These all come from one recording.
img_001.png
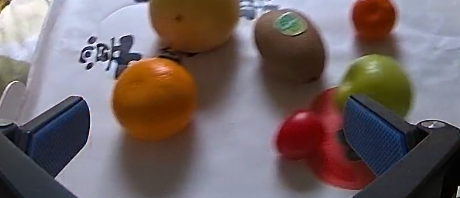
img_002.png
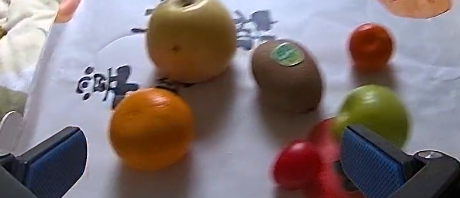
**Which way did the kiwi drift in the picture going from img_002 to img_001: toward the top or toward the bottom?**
toward the top

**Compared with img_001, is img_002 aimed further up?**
yes

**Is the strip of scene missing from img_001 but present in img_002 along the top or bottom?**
top

